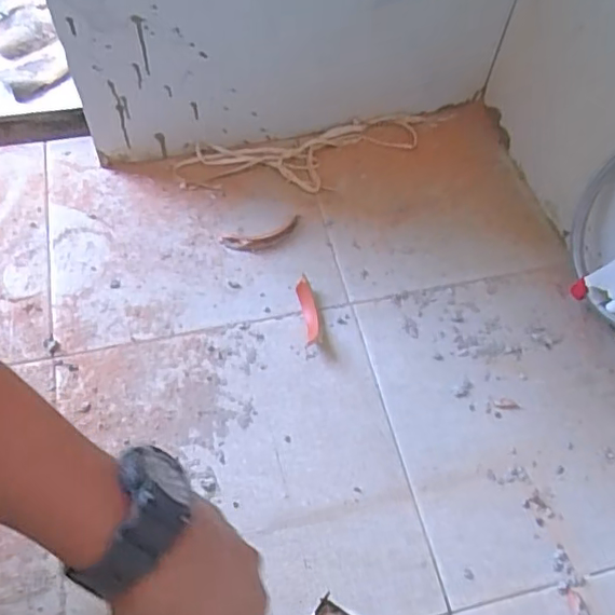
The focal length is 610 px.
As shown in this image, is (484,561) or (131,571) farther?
(484,561)

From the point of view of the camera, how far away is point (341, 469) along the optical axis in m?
0.553

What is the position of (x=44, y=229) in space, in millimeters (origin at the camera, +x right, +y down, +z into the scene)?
(-297, -89, 691)

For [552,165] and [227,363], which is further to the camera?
[552,165]

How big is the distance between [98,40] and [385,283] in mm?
384

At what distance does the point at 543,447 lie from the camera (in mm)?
577

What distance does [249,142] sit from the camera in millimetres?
771

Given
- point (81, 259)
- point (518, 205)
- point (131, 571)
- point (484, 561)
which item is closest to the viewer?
point (131, 571)

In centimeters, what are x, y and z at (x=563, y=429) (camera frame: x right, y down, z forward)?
(24.7, 11.8, 58.7)

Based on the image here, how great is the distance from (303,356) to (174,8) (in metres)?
0.368

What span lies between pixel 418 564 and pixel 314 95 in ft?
1.782

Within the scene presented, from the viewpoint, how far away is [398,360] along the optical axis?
2.035ft

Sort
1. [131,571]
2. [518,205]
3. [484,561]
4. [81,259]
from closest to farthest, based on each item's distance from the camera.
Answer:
[131,571]
[484,561]
[81,259]
[518,205]

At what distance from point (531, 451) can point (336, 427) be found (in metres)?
0.185

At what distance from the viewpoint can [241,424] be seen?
56.9cm

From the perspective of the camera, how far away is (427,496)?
0.547m

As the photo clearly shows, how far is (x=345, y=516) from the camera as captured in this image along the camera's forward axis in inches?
20.89

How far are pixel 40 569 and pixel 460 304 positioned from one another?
0.470m

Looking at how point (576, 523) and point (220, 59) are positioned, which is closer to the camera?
point (576, 523)

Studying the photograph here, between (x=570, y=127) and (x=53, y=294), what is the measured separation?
635mm

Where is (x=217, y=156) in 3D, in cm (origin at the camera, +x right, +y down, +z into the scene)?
(-11.2, -18.6, 75.6)

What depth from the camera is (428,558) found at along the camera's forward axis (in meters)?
0.520

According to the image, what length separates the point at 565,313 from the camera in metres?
0.660
